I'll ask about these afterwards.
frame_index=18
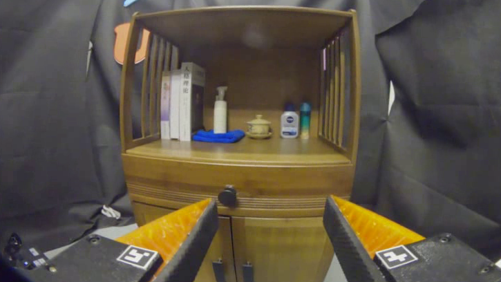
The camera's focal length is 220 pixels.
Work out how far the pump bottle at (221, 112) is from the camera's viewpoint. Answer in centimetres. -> 75.5 cm
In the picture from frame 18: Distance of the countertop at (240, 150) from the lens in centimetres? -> 58.2 cm
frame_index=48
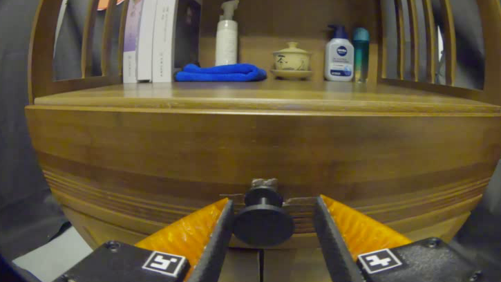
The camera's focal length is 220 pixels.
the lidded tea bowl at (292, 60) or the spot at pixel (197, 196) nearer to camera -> The spot at pixel (197, 196)
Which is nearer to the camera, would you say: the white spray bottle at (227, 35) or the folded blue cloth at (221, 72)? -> The folded blue cloth
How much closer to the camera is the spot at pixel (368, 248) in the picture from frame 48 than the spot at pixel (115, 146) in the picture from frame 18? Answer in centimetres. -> 105.4 cm
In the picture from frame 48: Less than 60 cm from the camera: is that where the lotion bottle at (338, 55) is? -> Yes
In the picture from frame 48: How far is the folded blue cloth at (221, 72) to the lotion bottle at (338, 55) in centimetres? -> 24.8 cm
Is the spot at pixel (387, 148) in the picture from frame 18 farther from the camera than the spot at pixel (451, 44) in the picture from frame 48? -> Yes
